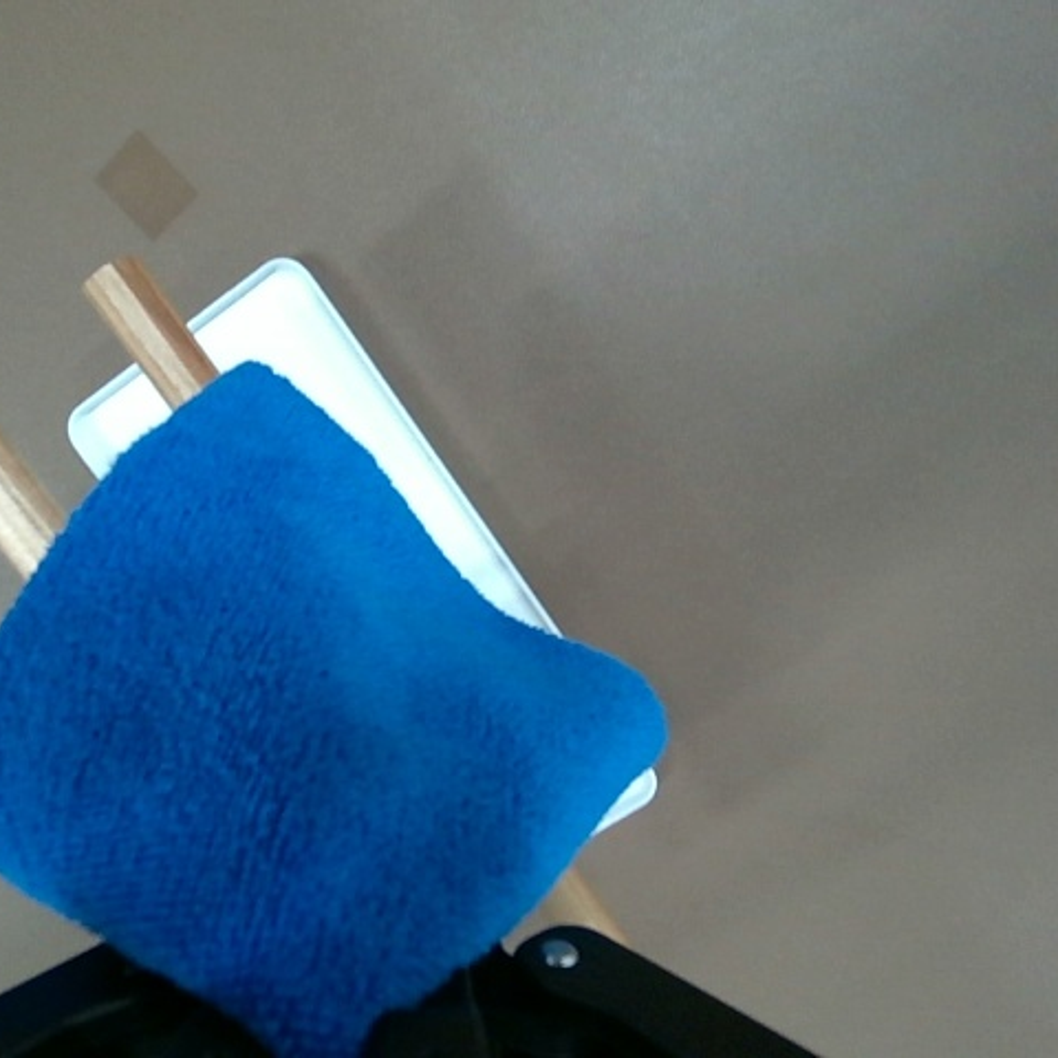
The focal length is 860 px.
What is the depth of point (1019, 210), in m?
0.28
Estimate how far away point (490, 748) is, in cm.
9.4
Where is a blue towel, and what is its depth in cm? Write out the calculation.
Position in the image: (245, 737)
Edges: (51, 551), (505, 930)
Size in pixels = sqrt((505 - 51)^2 + (930 - 551)^2) = 591 px
Actual size ≈ 6.4 cm
Distance from the camera = focal length * actual size / size in pixels = 860 * 6.4 / 591 = 9.3 cm
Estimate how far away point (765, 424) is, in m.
0.30
